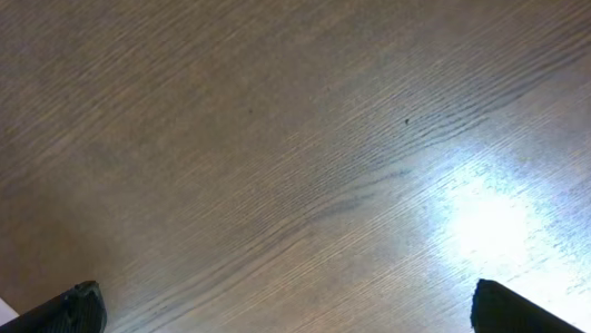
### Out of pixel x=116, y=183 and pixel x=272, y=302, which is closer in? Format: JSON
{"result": "pixel x=116, y=183"}

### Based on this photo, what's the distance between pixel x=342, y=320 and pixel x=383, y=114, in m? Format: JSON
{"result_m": 0.193}

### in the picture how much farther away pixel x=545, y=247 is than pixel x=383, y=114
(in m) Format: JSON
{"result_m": 0.050}

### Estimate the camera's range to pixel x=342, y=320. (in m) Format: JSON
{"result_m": 0.338}

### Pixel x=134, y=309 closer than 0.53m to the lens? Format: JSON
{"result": true}

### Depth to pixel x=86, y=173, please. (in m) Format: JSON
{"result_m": 0.276}

